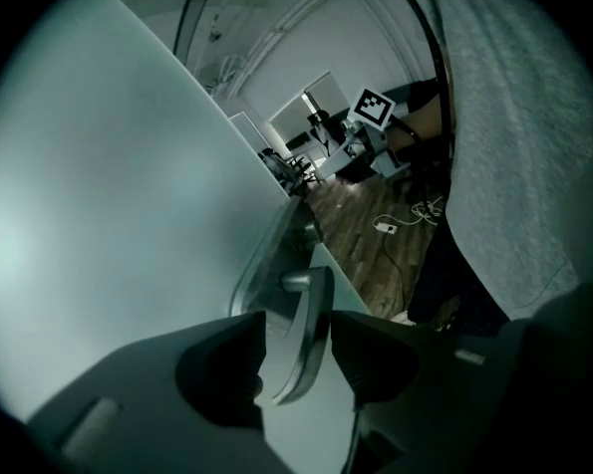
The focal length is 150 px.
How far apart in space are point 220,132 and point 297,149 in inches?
131.50

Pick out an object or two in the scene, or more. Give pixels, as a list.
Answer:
- grey sleeve (508, 137)
- handle (317, 327)

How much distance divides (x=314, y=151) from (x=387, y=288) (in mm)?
2973

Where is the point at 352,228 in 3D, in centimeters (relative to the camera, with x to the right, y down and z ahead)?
(59.1, -9.1, 152.8)

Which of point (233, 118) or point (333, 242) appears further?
point (233, 118)

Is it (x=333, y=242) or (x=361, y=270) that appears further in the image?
(x=333, y=242)

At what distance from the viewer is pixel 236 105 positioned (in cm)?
272.5

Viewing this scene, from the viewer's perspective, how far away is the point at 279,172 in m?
2.75

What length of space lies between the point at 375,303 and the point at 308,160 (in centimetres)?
281.3

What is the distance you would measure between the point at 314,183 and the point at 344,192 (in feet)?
3.30

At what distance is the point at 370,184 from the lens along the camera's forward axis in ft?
6.15

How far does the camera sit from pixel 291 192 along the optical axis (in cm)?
291.8

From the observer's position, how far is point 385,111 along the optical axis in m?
0.17

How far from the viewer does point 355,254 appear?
1.29 meters

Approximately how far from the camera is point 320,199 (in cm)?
235.9

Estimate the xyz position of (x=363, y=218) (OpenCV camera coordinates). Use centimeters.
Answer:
(72.0, -20.1, 152.9)

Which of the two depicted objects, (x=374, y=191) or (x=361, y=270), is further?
(x=374, y=191)

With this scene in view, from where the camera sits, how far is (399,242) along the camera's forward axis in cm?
110.7
